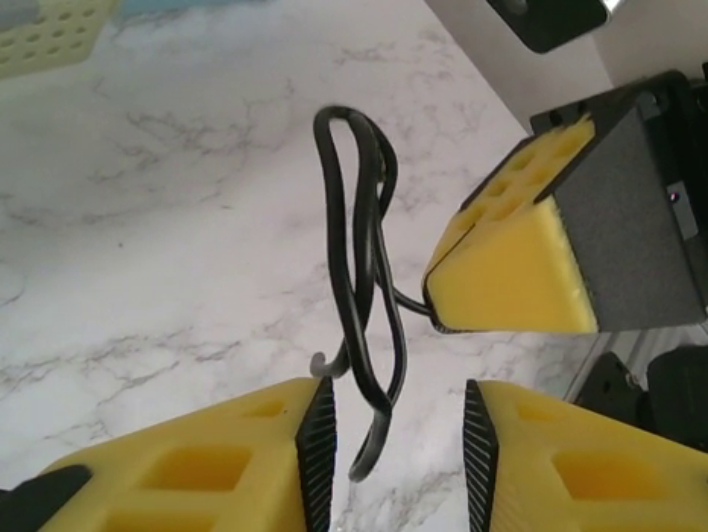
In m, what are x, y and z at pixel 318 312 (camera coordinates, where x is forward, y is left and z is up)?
(0.413, 0.024, -0.031)

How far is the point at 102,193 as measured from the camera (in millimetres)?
365

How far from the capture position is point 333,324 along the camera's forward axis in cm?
41.6

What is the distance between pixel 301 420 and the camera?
78 millimetres

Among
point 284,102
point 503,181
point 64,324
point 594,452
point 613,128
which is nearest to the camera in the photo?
point 594,452

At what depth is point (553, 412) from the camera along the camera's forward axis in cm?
7.8

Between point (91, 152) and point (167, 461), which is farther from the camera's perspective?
point (91, 152)

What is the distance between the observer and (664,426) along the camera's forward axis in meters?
0.410

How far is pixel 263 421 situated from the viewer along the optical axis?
0.078 m

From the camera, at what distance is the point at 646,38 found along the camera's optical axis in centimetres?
17.0

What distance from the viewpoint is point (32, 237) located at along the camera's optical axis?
0.334 meters

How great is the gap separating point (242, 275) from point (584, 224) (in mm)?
287

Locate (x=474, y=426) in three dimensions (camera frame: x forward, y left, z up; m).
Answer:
(0.085, -0.017, -0.023)

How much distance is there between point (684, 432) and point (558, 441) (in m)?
0.393

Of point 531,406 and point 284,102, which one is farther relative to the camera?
point 284,102

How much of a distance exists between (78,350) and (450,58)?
19.43 inches

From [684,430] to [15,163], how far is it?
1.491ft

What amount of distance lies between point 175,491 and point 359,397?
0.343m

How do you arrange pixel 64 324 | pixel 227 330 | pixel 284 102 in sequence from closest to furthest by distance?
pixel 64 324, pixel 227 330, pixel 284 102

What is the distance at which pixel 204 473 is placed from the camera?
2.99 inches

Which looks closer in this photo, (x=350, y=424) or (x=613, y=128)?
(x=613, y=128)

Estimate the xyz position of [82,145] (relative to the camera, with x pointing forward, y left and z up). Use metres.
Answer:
(0.371, 0.166, 0.075)
